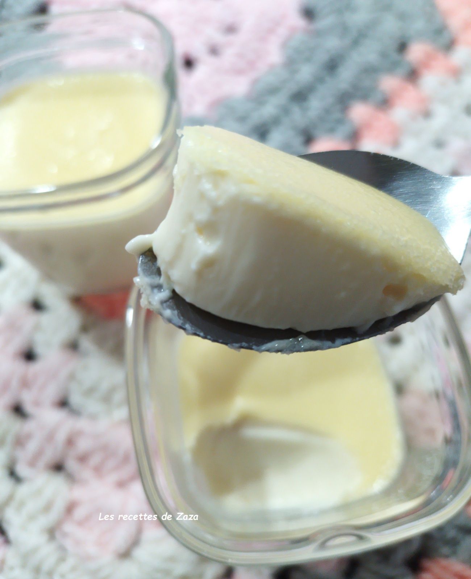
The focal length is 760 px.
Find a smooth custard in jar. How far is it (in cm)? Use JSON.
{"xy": [287, 426], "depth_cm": 16.4}
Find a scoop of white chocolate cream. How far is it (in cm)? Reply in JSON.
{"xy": [292, 240], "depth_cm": 12.2}
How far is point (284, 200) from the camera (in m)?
0.118
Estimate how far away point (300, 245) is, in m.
0.122
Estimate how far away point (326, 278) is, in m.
0.126
